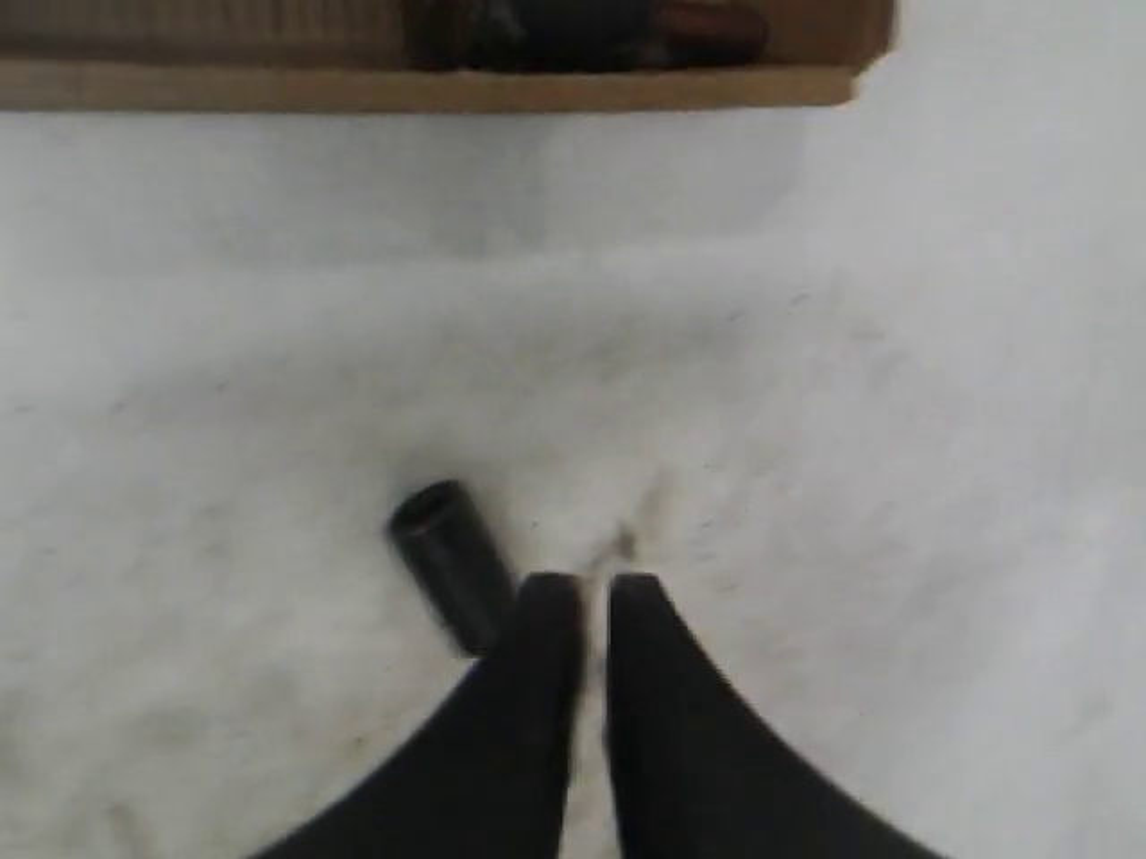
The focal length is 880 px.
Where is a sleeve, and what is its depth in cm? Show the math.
Pixel: (450, 564)
Opposite edges: (421, 590), (496, 547)
Size in pixels = sqrt((496 - 421)^2 + (590 - 547)^2) = 86 px
Physical size: about 1.8 cm
Depth = focal length * physical size / size in pixels = 880 * 1.8 / 86 = 18.4 cm
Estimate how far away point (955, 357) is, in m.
0.259
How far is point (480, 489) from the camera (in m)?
0.202
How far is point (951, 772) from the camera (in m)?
0.297
